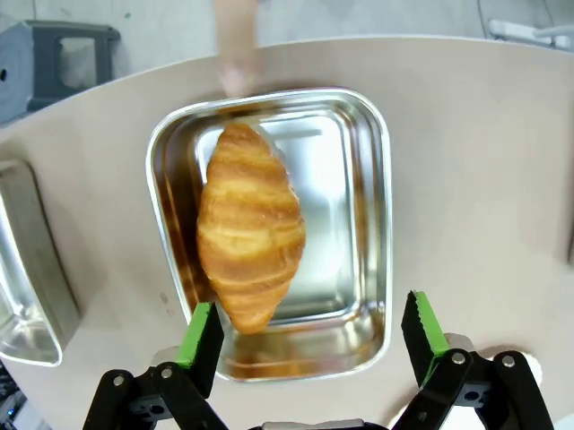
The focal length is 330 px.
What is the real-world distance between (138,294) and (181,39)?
89.3cm

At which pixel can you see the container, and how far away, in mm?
[373,193], 185 mm

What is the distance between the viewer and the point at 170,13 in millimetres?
832

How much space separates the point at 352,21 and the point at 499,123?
839mm

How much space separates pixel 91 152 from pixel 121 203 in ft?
0.152

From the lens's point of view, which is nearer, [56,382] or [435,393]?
[435,393]

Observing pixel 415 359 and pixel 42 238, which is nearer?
pixel 415 359

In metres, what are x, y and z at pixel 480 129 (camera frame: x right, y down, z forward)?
(0.144, -0.067, 0.207)

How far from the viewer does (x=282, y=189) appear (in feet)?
0.618

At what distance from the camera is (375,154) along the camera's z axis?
0.561 feet

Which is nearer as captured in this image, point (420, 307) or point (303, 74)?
point (420, 307)

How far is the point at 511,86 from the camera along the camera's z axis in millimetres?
194

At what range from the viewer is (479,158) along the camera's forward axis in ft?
0.702

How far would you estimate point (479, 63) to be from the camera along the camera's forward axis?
0.190 meters

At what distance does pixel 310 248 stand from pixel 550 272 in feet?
0.829

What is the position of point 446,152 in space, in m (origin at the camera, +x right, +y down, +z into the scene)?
(0.115, -0.049, 0.213)

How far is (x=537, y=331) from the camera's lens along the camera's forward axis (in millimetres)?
275

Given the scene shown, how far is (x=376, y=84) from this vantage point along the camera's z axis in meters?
0.198

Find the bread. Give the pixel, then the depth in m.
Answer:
(249, 225), 0.182 m
